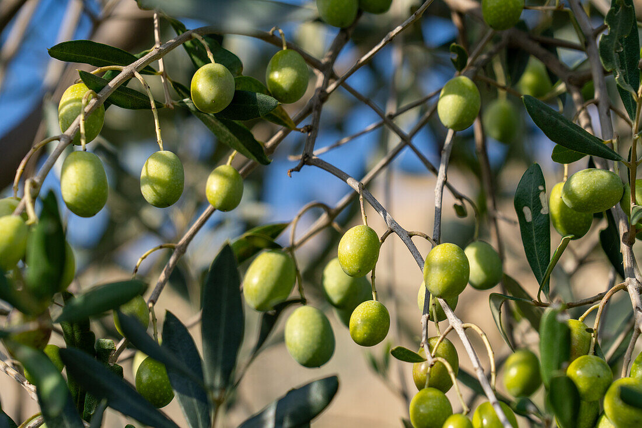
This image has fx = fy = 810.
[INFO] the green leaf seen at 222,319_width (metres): 0.014
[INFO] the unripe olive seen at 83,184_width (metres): 0.015
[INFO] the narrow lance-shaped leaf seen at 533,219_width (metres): 0.012
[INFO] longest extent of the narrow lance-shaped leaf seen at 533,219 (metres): 0.046
